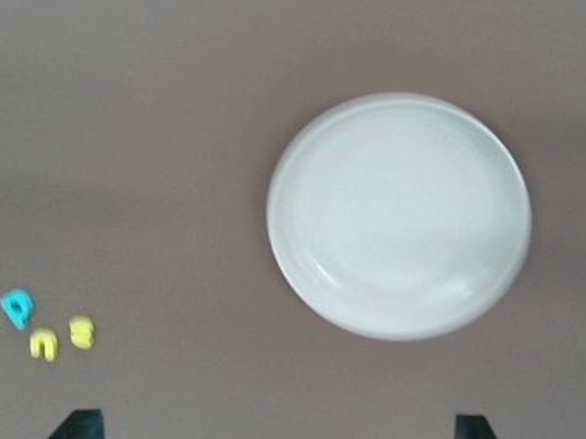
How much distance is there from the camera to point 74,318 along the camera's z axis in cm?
56.7

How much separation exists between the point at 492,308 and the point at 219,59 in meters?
0.300

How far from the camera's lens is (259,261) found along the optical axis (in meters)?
0.514

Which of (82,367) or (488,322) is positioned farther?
(82,367)

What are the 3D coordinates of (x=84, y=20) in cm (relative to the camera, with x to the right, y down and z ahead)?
(-15.9, -15.2, 46.1)

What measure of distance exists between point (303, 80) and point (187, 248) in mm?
177

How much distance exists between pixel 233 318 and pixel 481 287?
218mm

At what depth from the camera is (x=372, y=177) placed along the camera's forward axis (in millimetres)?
463

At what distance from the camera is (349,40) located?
434mm

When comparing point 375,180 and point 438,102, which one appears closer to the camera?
point 438,102

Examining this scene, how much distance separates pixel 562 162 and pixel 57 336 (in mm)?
474

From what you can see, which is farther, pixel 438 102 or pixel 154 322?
pixel 154 322

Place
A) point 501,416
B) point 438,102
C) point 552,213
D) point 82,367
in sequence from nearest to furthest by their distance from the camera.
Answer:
point 438,102 → point 552,213 → point 501,416 → point 82,367

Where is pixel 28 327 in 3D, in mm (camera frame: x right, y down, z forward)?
(-250, 102, 579)

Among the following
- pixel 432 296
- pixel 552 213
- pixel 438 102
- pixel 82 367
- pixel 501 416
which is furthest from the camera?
pixel 82 367

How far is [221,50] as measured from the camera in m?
0.452

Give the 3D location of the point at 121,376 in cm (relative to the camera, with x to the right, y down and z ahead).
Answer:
(-16.5, 15.1, 58.5)

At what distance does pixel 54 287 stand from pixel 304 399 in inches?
9.93

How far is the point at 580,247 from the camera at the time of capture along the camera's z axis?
0.462m

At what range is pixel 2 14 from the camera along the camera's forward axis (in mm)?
470

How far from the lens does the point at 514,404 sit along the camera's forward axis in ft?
1.720

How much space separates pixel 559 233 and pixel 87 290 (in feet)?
1.348

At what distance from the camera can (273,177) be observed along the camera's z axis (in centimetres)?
48.3
